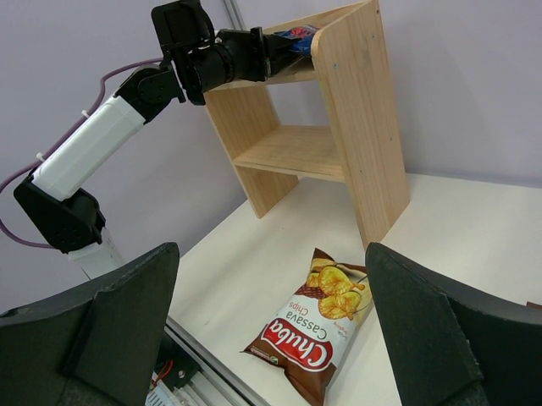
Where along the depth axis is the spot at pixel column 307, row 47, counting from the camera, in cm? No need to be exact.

Close to 54 cm.

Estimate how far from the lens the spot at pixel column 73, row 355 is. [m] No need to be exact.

That's 0.07 m.

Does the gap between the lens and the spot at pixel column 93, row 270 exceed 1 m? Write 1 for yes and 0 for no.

0

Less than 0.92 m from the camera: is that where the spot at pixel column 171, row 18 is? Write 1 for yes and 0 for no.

1

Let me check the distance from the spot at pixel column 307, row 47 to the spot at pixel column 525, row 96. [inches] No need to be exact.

roughly 19 in

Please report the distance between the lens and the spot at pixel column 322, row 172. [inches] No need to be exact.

That's 28 in.

